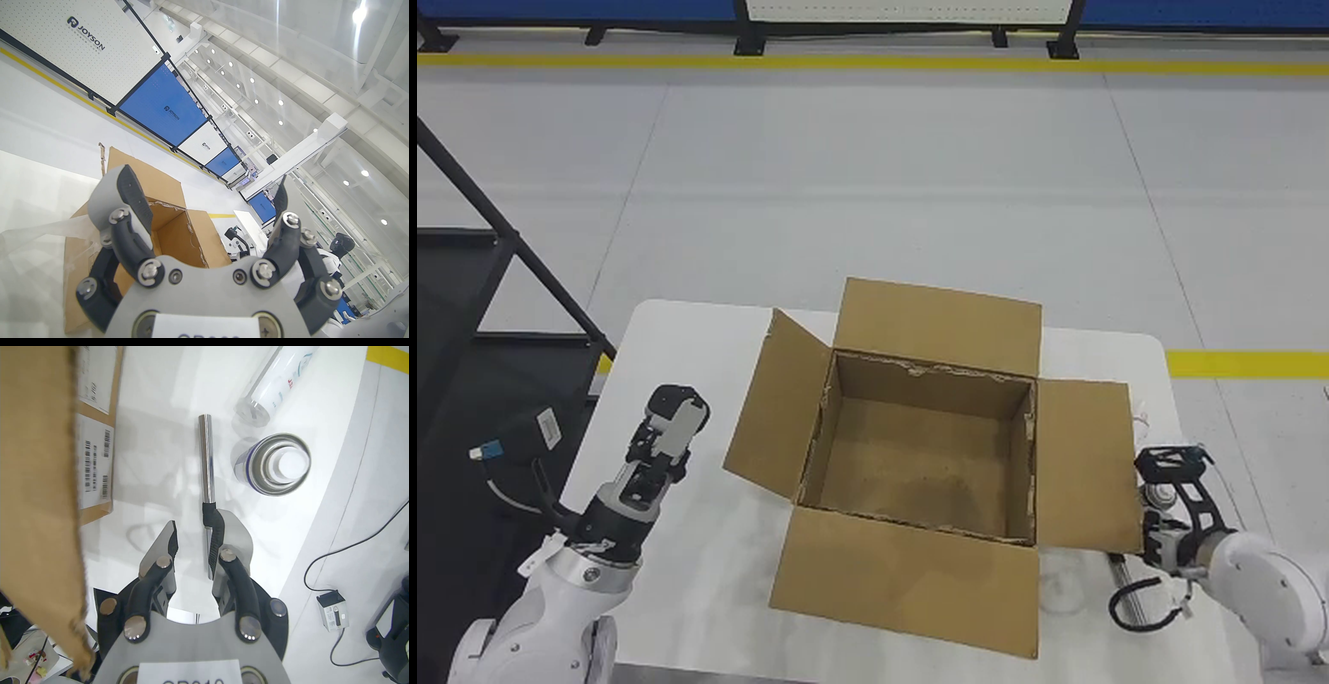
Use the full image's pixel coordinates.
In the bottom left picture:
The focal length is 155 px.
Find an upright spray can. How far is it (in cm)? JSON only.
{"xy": [271, 464], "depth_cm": 9.8}
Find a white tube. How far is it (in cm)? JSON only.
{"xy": [278, 381], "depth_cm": 13.2}
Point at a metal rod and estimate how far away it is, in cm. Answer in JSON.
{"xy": [206, 458], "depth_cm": 19.5}
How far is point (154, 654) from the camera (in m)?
0.051
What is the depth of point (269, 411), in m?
0.146
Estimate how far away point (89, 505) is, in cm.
18.3
